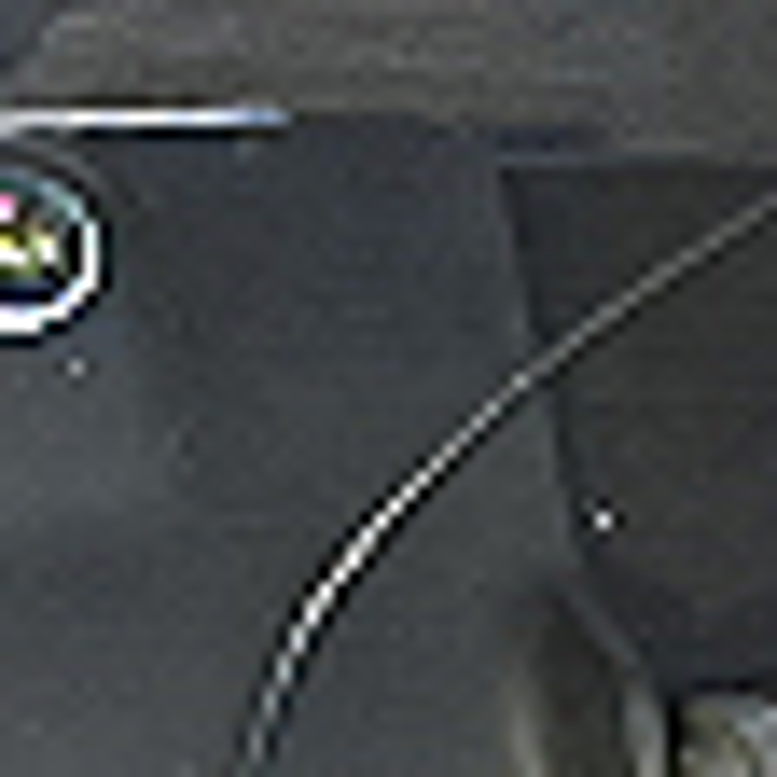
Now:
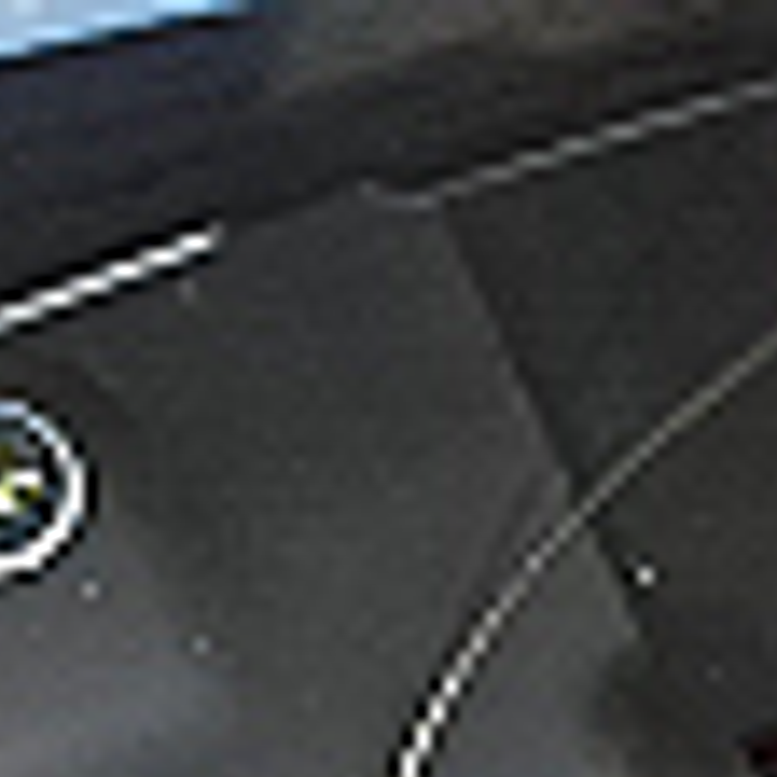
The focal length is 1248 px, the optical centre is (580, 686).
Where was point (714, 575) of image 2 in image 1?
[667, 541]
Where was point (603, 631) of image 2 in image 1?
[544, 542]
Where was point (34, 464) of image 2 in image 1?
[59, 238]
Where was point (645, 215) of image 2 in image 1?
[678, 222]
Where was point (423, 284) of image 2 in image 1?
[460, 203]
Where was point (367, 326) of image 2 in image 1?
[400, 222]
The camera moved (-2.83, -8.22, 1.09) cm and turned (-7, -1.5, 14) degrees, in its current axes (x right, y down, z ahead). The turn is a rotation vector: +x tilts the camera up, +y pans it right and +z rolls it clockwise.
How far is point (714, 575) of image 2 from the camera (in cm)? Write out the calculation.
Match in image 1: (667, 541)
Lens distortion: small
With the camera's turn undone = (667, 541) rotated by (7, 1.5, -14) degrees = (644, 363)
Parallax in y = 363 - 575 = -212 px
Pixels from centre = 363 - 686 = -323 px
Depth = (focal length * move down - pixels from centre * move ahead) / parallax = (1248 * (-8.22) - (-323) * 1.09) / (-212) = (-10258.56 - (-352.07)) / (-212) = -9906.49 / (-212) = 46.7 cm
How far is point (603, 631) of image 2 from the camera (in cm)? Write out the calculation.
Match in image 1: (544, 542)
Lens distortion: small
With the camera's turn undone = (544, 542) rotated by (7, 1.5, -14) degrees = (523, 396)
Parallax in y = 396 - 631 = -235 px
Pixels from centre = 396 - 686 = -290 px
Depth = (focal length * move down - pixels from centre * move ahead) / parallax = (1248 * (-8.22) - (-290) * 1.09) / (-235) = (-10258.56 - (-316.1)) / (-235) = -9942.46 / (-235) = 42.3 cm
